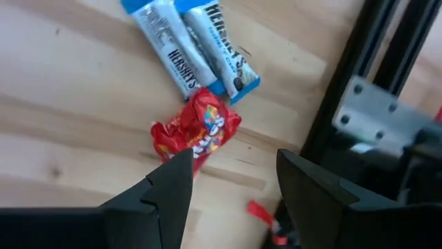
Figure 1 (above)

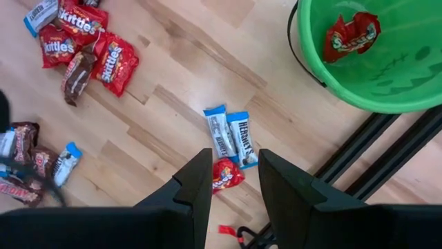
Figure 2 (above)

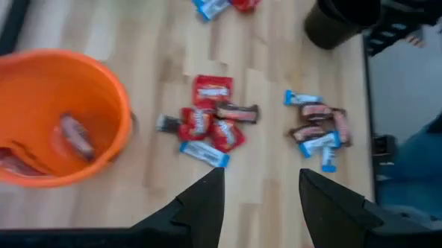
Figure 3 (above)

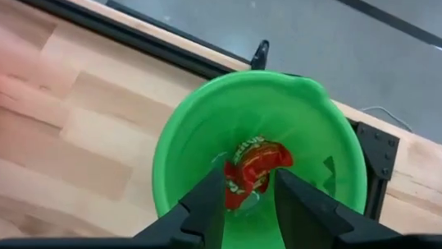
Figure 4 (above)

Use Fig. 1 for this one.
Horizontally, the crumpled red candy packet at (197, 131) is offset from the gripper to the left.
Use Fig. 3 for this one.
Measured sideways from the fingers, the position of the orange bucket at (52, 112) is 29.6 cm to the left.
